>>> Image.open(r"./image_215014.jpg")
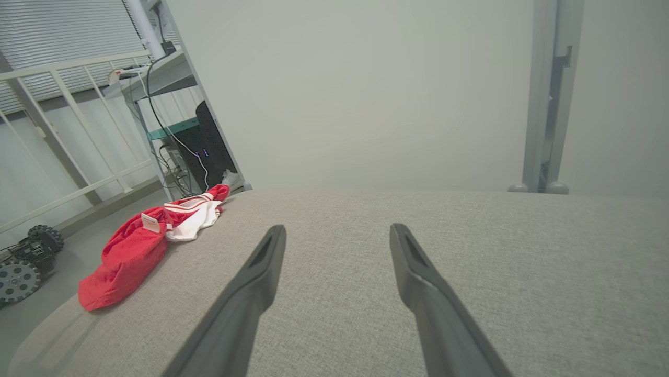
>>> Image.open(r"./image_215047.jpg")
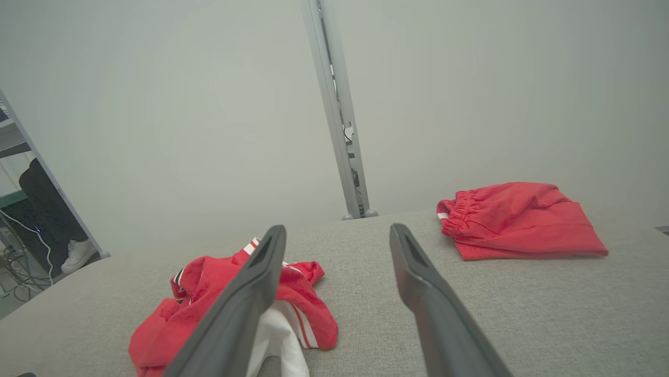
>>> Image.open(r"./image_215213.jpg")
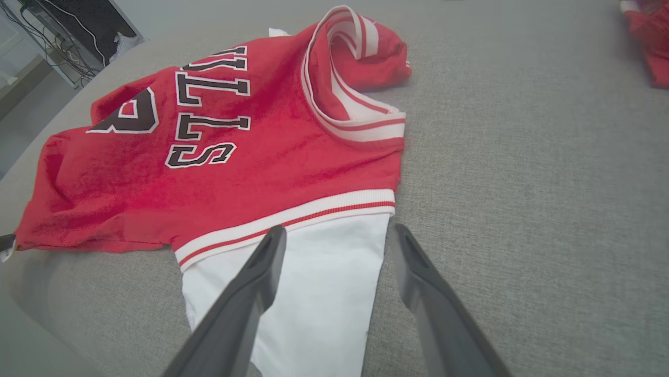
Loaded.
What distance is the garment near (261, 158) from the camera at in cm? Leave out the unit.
21.3

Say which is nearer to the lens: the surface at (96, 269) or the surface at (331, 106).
surface at (331, 106)

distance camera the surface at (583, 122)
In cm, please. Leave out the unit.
16.4

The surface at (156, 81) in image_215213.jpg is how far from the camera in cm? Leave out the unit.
20.7

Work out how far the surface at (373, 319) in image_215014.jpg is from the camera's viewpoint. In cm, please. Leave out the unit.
20.4

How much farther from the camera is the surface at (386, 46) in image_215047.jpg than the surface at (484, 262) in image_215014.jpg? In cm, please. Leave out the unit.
36.1

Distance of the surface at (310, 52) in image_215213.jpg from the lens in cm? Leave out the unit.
20.2

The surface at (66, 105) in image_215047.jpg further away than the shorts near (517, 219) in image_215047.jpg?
yes

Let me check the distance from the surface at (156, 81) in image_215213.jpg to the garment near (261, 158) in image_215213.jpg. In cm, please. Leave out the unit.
10.6

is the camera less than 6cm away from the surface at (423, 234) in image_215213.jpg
no

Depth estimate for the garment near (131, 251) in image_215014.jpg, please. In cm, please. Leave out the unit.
35.9

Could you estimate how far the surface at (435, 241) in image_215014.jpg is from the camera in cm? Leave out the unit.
26.8

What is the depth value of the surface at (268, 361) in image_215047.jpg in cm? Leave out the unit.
22.8

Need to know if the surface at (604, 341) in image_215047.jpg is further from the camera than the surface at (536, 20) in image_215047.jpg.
no

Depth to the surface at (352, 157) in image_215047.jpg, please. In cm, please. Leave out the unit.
71.5

